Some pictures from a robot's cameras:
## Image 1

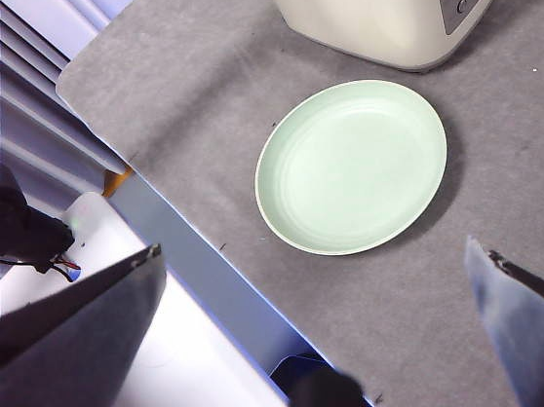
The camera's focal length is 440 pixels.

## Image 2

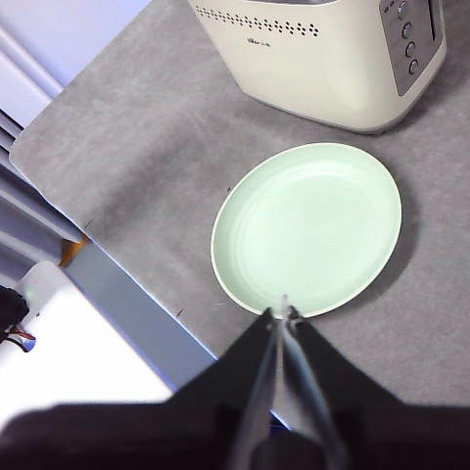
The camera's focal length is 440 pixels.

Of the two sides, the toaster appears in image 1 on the right.
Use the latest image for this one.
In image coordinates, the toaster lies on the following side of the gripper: right.
